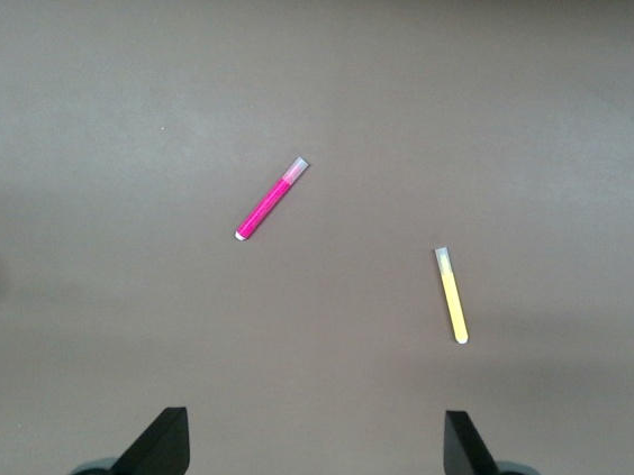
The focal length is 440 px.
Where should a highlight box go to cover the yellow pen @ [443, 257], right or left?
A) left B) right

B

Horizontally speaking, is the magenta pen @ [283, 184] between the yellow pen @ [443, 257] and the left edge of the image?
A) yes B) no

A

